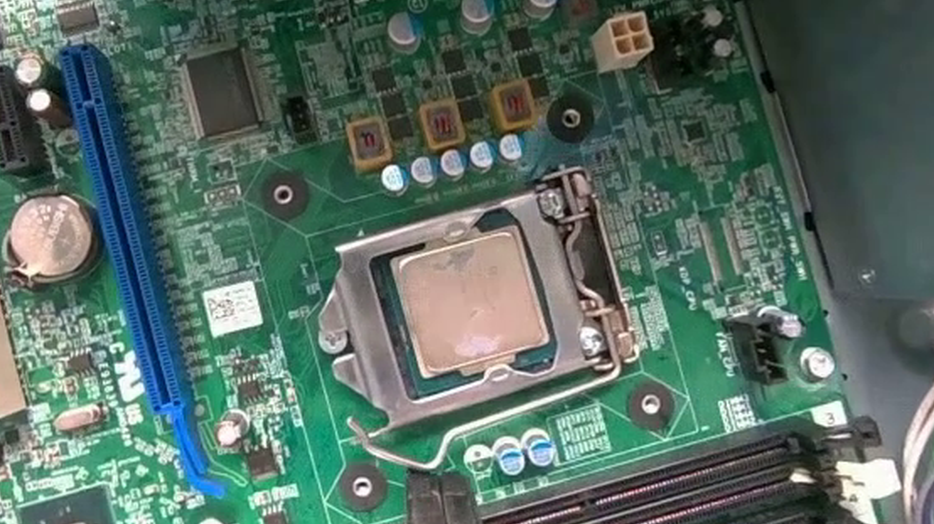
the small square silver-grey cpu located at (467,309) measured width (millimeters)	32
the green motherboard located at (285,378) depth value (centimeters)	16
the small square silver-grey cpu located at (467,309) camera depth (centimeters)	16
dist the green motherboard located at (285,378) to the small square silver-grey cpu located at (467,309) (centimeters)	5
